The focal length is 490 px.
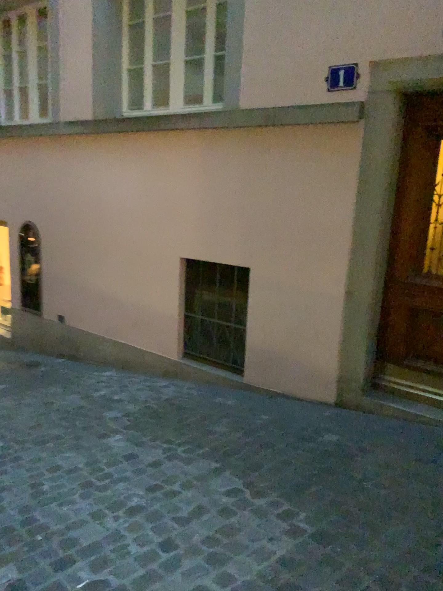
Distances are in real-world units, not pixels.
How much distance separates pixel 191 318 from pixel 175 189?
1.16 metres

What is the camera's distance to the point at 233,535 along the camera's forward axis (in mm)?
2123

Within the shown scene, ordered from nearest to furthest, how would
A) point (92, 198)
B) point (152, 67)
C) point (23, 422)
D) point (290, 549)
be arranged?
1. point (290, 549)
2. point (23, 422)
3. point (152, 67)
4. point (92, 198)

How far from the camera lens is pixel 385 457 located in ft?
8.98

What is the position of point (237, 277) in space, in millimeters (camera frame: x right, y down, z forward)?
(138, -97, 3979)

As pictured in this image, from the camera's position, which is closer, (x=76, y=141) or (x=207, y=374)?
(x=207, y=374)

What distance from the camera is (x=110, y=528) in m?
2.22

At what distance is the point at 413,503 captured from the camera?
2.30 metres

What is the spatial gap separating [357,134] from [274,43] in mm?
933

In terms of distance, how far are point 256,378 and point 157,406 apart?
81 cm

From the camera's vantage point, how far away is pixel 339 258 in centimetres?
341

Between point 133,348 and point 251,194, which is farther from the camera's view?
point 133,348

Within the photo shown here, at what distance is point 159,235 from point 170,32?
182 centimetres

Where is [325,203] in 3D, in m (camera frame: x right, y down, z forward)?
(0.73, -0.60, 3.41)

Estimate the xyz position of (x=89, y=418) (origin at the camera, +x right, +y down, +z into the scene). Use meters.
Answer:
(-0.95, 0.93, 3.57)

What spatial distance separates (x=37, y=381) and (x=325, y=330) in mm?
2707

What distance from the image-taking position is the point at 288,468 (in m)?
2.67

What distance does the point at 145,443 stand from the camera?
3.09 m

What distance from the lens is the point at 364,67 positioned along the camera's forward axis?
3.12m

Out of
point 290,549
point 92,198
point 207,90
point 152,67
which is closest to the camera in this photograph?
point 290,549

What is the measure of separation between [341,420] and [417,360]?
2.28 ft

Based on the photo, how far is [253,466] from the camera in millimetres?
2717
